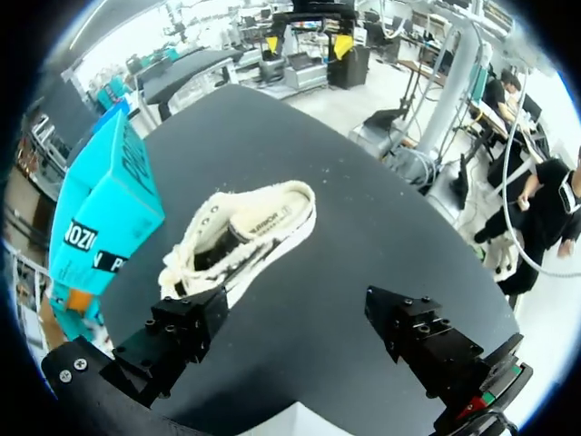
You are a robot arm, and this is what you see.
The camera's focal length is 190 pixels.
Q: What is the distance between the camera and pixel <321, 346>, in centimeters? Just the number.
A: 21.1
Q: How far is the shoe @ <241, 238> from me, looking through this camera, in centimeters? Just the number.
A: 18.6
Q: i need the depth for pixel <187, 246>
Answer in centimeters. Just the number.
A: 19.2
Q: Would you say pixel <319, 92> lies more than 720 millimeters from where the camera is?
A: Yes.
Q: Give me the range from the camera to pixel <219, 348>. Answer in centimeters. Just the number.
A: 21.0
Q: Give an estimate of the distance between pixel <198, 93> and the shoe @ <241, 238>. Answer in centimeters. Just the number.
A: 289.2
